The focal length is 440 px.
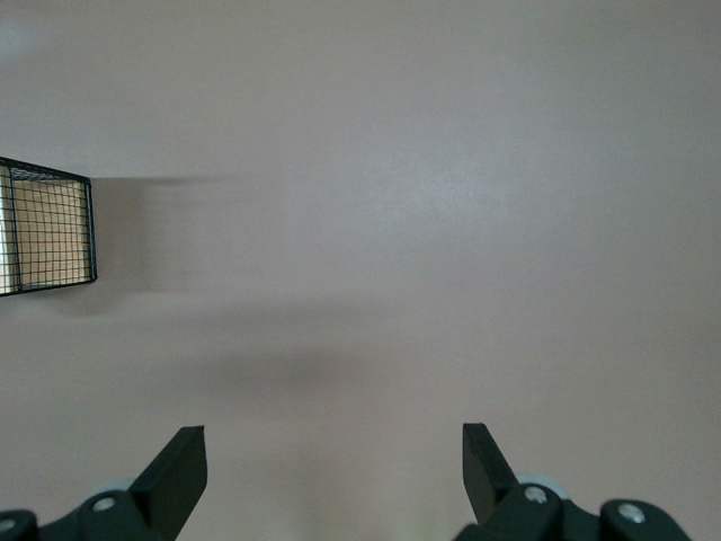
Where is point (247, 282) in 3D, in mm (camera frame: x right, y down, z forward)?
(-175, 15, 658)

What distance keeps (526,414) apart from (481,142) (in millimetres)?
416

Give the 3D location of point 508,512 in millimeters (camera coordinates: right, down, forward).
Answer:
(33, 55, 99)

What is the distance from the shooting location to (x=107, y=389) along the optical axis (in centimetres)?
67.6

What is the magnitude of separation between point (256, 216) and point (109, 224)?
22.4 centimetres

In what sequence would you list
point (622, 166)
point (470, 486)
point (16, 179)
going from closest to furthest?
point (470, 486) → point (16, 179) → point (622, 166)

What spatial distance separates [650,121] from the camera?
626mm

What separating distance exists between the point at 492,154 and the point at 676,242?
0.303 meters

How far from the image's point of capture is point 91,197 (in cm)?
65.0

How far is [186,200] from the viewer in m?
0.649

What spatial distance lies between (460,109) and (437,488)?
1.894 feet

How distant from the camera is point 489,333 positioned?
2.155 feet

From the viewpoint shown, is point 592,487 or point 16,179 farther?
point 592,487

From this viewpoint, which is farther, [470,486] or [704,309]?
[704,309]

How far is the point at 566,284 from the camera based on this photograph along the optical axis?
0.649 metres

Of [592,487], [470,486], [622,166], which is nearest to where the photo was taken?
[470,486]

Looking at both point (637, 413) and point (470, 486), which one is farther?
point (637, 413)

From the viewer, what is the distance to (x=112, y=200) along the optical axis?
651mm

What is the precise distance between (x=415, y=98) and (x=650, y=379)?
55.1cm

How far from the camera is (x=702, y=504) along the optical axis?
67.2cm

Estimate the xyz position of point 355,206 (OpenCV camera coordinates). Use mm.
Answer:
(-12, -97, 646)

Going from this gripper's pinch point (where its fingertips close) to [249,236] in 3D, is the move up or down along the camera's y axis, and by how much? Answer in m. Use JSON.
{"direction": "up", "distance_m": 0.114}

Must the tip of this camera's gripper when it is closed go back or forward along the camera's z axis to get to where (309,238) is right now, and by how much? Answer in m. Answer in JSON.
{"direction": "forward", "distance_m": 0.487}

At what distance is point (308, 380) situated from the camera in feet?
2.193

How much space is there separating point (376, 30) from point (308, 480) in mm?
686

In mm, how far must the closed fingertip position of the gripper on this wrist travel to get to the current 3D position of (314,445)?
558

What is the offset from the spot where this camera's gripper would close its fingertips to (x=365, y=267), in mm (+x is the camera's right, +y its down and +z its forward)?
(14, -67, 489)
